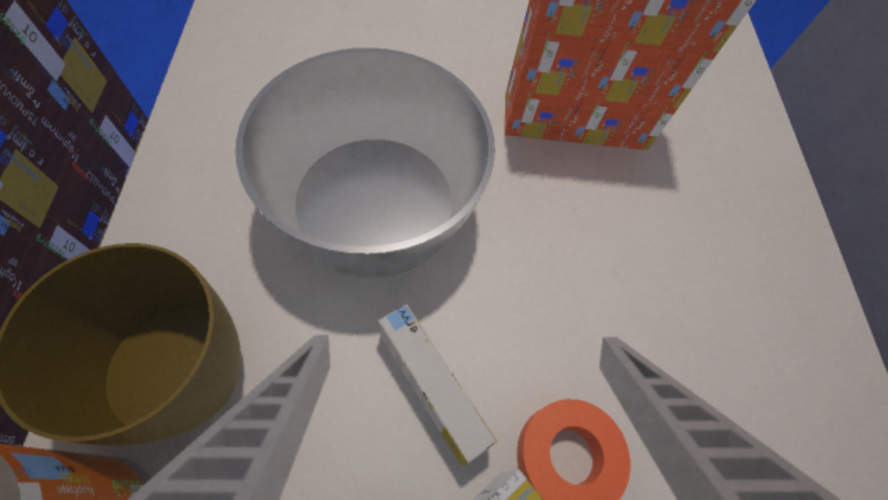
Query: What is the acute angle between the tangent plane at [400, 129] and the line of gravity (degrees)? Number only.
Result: 17
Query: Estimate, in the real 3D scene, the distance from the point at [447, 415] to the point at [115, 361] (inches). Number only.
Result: 8.1
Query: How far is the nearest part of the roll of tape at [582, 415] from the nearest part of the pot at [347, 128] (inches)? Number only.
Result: 4.6
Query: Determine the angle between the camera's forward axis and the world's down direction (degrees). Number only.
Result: 27
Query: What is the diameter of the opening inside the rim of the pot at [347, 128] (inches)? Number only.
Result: 6.0
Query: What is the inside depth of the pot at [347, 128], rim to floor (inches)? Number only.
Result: 2.9
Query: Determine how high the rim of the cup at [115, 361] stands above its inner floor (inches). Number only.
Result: 2.9
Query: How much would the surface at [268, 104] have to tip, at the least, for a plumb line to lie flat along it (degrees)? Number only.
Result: 8
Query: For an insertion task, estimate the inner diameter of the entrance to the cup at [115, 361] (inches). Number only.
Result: 3.7
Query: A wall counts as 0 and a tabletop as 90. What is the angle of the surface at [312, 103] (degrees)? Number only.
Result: 13
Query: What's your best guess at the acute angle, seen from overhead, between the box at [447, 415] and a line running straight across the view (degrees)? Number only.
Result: 56
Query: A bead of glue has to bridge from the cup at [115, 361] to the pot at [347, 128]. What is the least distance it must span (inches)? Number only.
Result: 1.8
